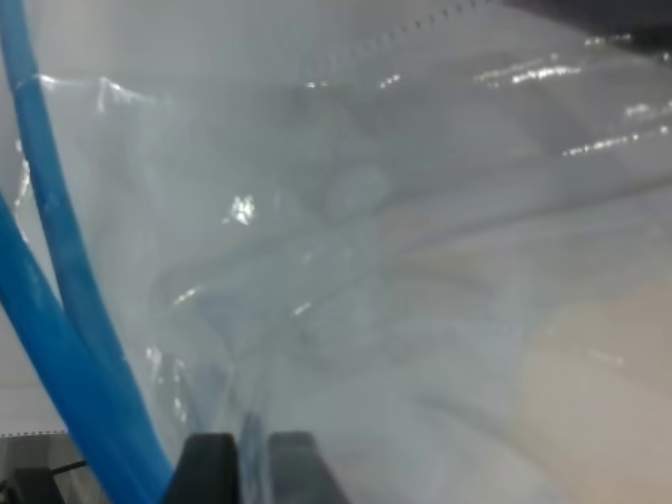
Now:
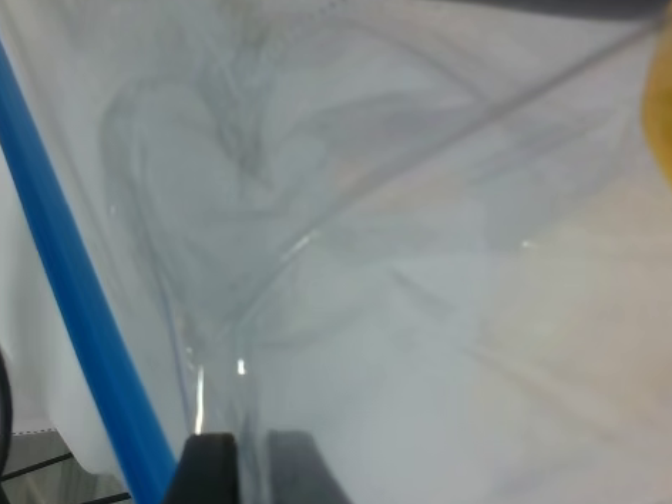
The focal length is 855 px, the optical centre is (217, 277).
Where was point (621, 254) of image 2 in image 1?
out of view
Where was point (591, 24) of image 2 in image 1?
out of view
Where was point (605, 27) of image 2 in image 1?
out of view
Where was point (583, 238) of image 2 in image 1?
out of view
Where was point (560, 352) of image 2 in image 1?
out of view
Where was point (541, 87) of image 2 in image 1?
out of view
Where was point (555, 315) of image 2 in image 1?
out of view
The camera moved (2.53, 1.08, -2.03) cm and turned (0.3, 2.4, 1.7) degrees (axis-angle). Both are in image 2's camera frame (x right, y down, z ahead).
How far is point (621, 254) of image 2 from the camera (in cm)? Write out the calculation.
Same point in image 1: out of view, so can't triangulate
Depth ~ 25.4 cm
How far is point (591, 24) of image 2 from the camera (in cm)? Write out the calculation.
Same point in image 1: out of view, so can't triangulate
Depth ~ 26.3 cm
